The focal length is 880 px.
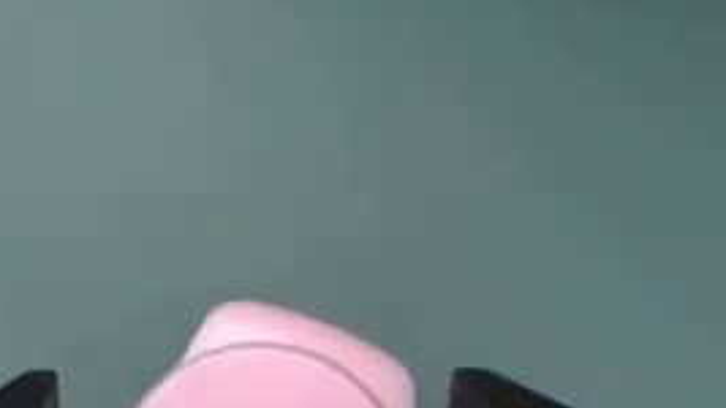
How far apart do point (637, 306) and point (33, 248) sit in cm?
13.6

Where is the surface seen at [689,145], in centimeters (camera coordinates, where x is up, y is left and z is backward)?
(1.2, -6.9, -21.4)

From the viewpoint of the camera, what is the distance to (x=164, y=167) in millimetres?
204

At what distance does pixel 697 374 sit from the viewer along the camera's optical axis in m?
0.206

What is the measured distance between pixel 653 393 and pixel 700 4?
0.287ft

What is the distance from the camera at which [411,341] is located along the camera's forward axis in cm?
20.2

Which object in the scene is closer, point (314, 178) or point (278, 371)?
point (278, 371)

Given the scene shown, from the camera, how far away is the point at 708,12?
22.0 cm

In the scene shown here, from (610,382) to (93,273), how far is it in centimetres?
11.7

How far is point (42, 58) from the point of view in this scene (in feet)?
0.677

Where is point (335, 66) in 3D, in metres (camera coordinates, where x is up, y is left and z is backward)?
(0.032, 0.008, -0.211)

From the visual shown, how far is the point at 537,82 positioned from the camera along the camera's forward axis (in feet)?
0.703

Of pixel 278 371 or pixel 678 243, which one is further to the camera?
pixel 678 243

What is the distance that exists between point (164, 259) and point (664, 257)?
0.110 m

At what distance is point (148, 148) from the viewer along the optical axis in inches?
8.05

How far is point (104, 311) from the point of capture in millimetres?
197

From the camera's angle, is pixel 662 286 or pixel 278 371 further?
pixel 662 286

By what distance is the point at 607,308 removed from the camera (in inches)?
8.13

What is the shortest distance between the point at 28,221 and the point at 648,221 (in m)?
0.140

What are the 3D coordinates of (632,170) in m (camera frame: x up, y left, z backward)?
(0.007, -0.057, -0.212)

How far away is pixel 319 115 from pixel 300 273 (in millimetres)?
37
